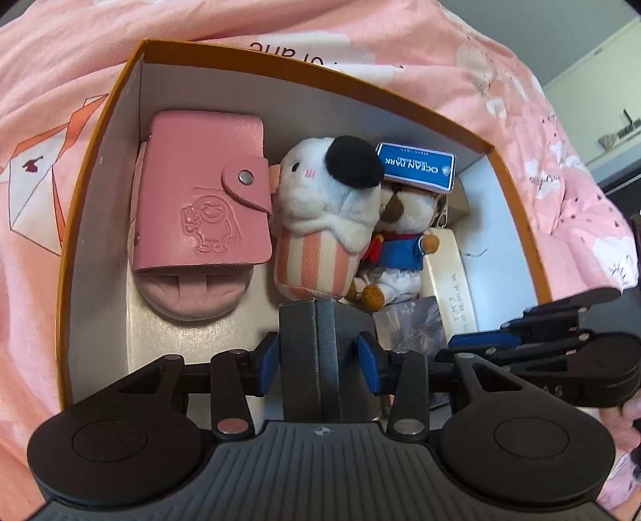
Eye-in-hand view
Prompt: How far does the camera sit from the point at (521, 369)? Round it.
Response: ~5 inches

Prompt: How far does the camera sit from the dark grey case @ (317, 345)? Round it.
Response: ~5 inches

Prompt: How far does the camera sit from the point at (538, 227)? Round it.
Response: ~16 inches

